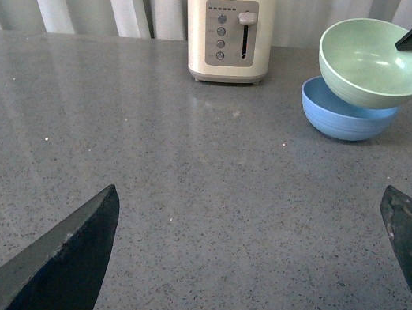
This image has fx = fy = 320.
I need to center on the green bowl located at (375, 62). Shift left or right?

Confirmed: right.

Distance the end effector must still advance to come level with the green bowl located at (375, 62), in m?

Looks like 0.363 m.

